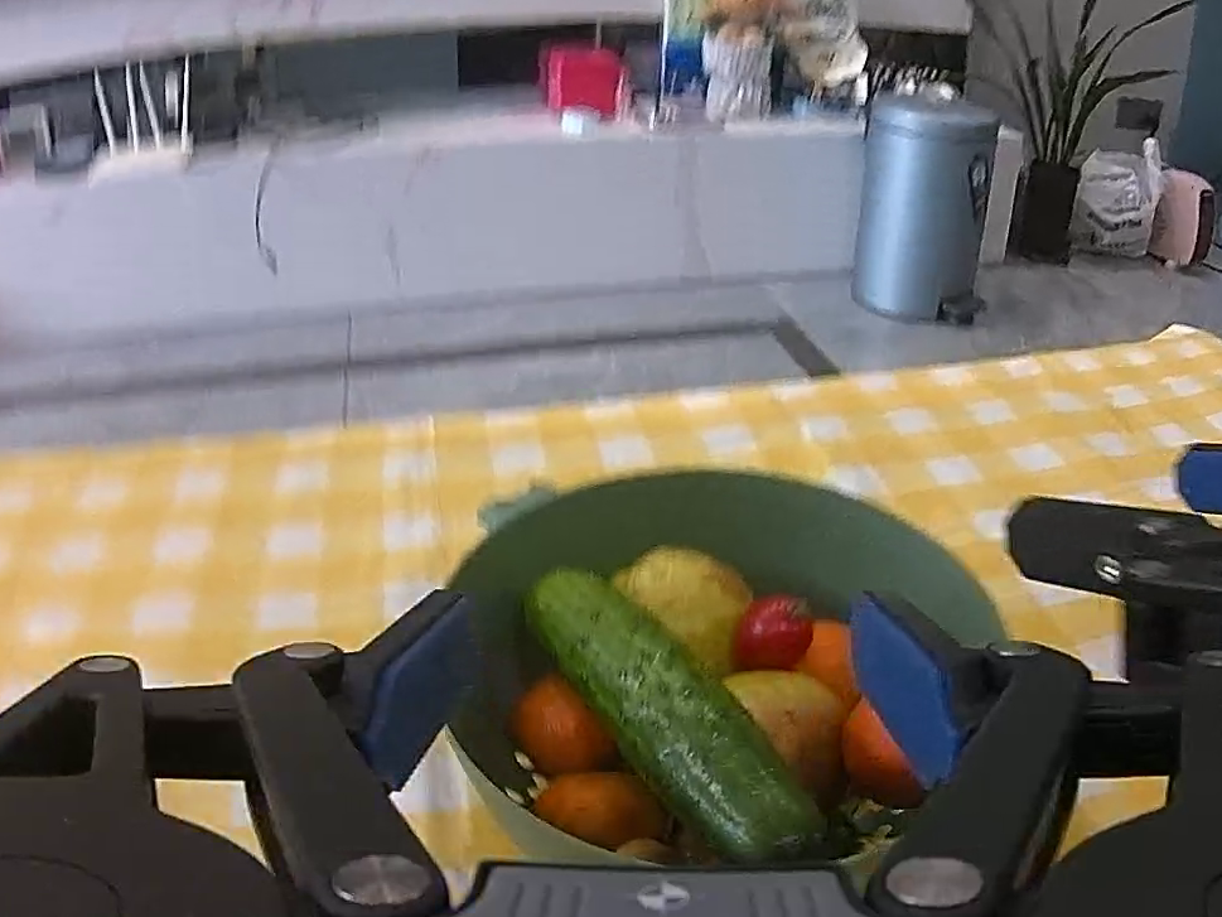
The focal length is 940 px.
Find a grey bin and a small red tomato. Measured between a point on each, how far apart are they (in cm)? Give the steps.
Grey bin: pixel (922, 203), depth ≈ 164.1 cm
Small red tomato: pixel (773, 628), depth ≈ 32.6 cm
Offset in the image plane ≈ 60.1 cm
Depth offset = 164.1 - 32.6 = 131.5 cm
Total distance = √(offset in the image plane² + depth offset²) = √(60.1² + 131.5²) = 144.6 cm
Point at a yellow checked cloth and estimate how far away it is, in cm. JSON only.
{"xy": [27, 588], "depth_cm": 39.7}
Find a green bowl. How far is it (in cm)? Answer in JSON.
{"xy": [745, 519], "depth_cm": 38.3}
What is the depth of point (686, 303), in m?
1.776
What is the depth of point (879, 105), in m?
1.655
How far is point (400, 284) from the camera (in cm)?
169.8
